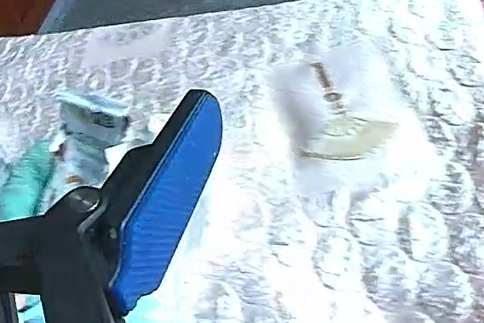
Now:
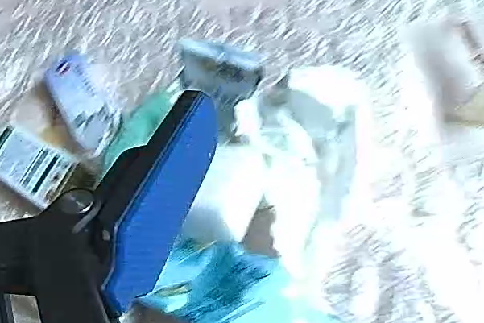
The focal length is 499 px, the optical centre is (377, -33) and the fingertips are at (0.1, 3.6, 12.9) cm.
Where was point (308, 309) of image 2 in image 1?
out of view
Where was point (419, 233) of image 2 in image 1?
[275, 261]
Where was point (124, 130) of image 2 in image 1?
[13, 176]
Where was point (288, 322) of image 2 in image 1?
out of view
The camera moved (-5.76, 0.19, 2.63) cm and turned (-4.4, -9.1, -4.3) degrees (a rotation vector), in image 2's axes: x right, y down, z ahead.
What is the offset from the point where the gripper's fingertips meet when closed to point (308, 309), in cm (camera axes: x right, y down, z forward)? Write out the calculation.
Same point in image 1: out of view, so can't triangulate
Estimated depth ≈ 21.2 cm
Right of the camera ≈ -3.6 cm
Down from the camera ≈ 17.7 cm
Offset = (right, down, depth) - fingertips = (-3.6, 17.7, 21.2) - (0.1, 3.6, 12.9) = (-3.7, 14.1, 8.3) cm
If I closed now, would that point be between the fingertips? no
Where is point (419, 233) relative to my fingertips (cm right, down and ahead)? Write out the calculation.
Same point in image 1: (275, 261)
Lens distortion: too large to triangulate
Estimated depth ≈ 26.7 cm
Right of the camera ≈ 2.5 cm
Down from the camera ≈ 15.9 cm
Offset = (right, down, depth) - fingertips = (2.5, 15.9, 26.7) - (0.1, 3.6, 12.9) = (2.4, 12.3, 13.8) cm
If I closed now, would that point be between the fingertips? no
